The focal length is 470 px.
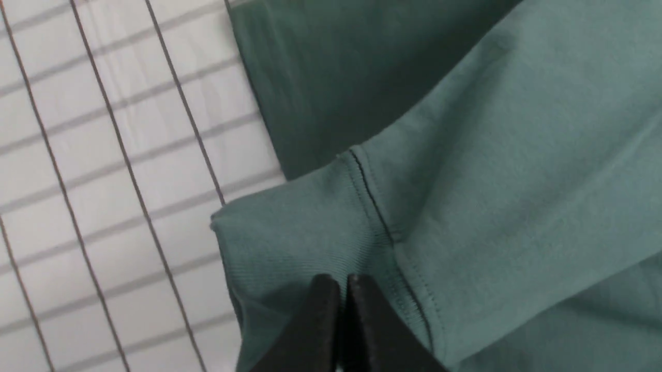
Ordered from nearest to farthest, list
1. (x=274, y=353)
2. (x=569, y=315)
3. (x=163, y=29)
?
(x=274, y=353) → (x=569, y=315) → (x=163, y=29)

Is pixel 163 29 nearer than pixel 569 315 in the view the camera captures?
No

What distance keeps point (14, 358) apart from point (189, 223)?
142mm

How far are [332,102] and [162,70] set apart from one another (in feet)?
0.36

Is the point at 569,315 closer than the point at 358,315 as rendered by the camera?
No

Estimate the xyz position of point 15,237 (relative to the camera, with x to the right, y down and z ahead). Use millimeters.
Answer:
(-200, 29, 296)

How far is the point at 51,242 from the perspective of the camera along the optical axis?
0.29 metres

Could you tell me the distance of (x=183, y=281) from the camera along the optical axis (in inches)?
11.05

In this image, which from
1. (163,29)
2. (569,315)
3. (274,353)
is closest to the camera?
(274,353)

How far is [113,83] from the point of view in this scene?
11.55 inches

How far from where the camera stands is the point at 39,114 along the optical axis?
29.9cm

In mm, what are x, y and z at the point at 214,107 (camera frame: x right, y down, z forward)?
(-72, -52, 284)

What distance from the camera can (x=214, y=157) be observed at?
0.28 meters

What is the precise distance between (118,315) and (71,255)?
0.05 meters

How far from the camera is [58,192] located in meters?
0.29

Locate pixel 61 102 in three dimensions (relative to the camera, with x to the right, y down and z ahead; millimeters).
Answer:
(-172, -57, 297)

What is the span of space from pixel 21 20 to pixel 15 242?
144 mm

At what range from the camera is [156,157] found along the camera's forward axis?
0.29 metres

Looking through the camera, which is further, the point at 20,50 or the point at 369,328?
the point at 20,50

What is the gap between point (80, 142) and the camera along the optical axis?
294 mm

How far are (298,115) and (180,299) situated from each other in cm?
13.0

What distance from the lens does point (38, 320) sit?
0.29 m

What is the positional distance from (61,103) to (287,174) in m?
0.15
